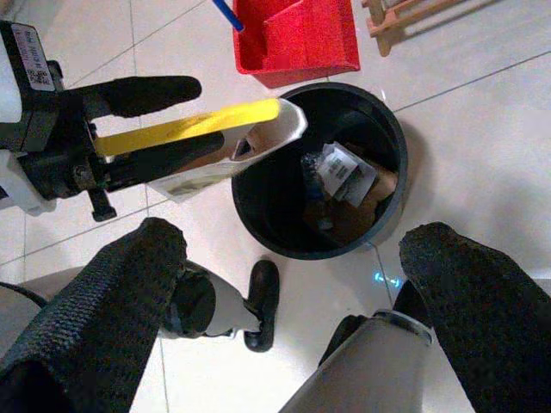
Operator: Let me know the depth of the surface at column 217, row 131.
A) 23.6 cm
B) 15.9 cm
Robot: A) 23.6 cm
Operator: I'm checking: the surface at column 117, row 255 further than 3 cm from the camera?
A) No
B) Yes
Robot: B) Yes
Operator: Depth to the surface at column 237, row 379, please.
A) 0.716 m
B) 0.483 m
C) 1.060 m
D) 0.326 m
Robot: A) 0.716 m
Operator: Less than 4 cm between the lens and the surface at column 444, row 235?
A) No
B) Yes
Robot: A) No
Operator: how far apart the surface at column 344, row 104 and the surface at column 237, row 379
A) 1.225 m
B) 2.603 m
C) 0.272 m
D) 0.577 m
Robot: D) 0.577 m
